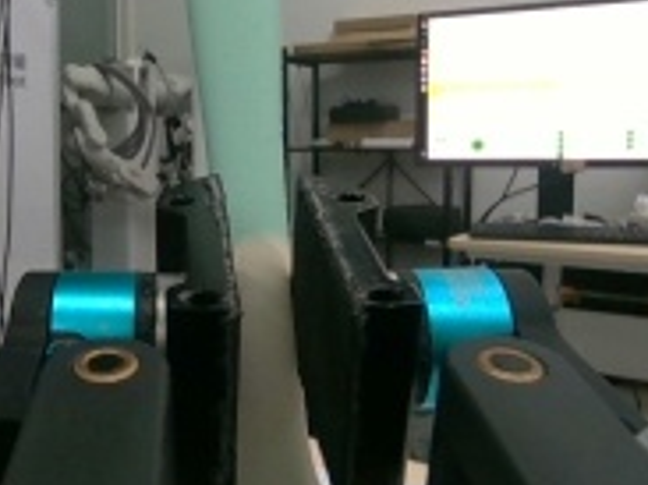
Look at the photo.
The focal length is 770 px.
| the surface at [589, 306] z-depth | 2.396 metres |
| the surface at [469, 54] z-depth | 1.799 metres |
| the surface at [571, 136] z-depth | 1.769 metres |
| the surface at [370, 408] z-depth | 0.080 metres |
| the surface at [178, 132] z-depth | 3.316 metres |
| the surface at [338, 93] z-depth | 3.433 metres |
